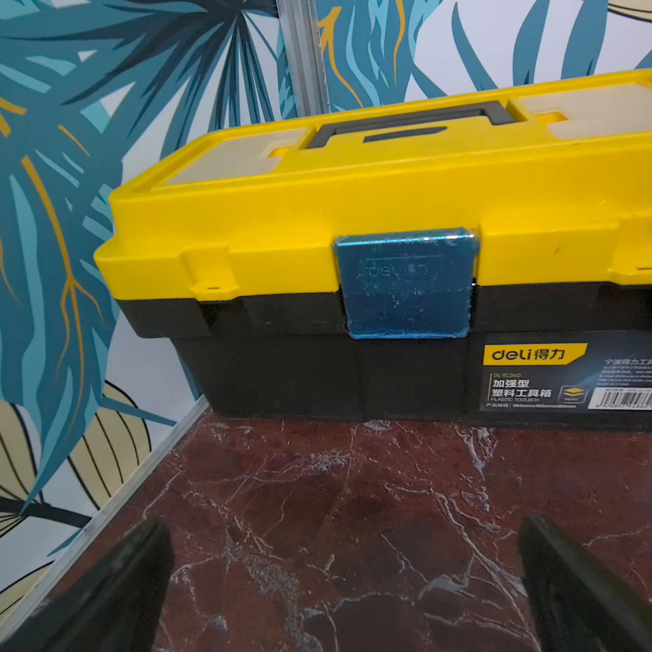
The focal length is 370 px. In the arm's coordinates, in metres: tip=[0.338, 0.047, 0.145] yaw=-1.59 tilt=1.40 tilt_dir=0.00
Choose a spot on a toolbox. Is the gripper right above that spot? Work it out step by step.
Toolbox: pixel (509, 256)
Spot straight below the gripper: below the image
Gap right in the image ≈ 0.076 m
Gap up in the image ≈ 0.102 m
Image right, in the arm's axes = (cos(yaw), sin(yaw)) = (cos(-1.59), sin(-1.59)) = (-0.019, -1.000)
Image up, in the arm's axes = (-sin(yaw), cos(yaw)) = (1.000, -0.019)
Move = gap right × image right + gap up × image up = 0.076 × (-0.019, -1.000) + 0.102 × (1.000, -0.019) = (0.101, -0.078) m
New position = tip + move = (0.338, 0.047) + (0.101, -0.078) = (0.439, -0.031) m
Length of the move = √(0.101² + (-0.078)²) = 0.128 m
Lined up (within 0.02 m)? 0.128 ≥ 0.02, so no
